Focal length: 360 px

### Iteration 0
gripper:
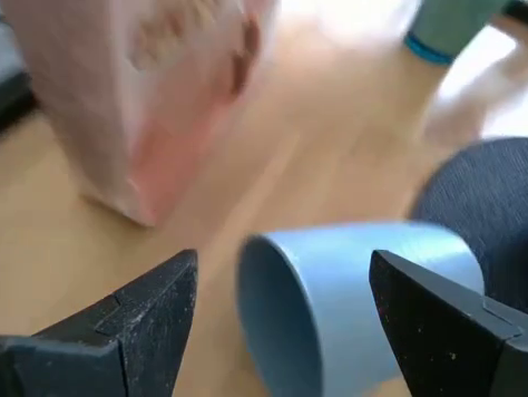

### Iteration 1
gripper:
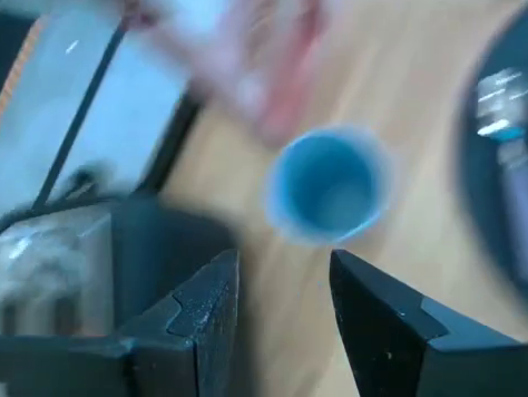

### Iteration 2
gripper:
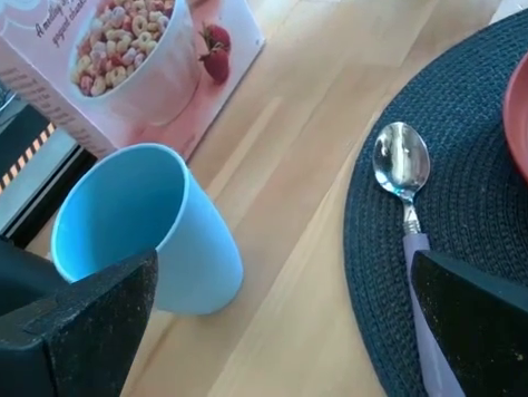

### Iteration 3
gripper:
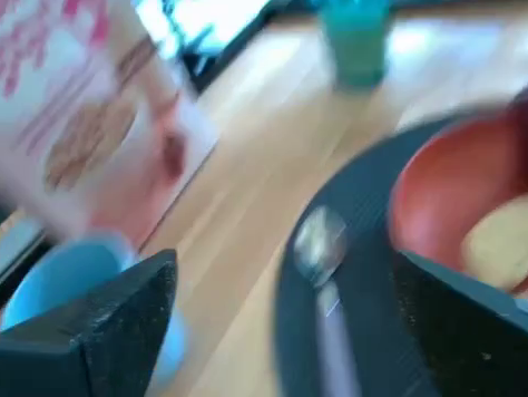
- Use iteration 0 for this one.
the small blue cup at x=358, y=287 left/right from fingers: Right: 30 millimeters.
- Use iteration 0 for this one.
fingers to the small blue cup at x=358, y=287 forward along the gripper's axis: 19 millimeters.
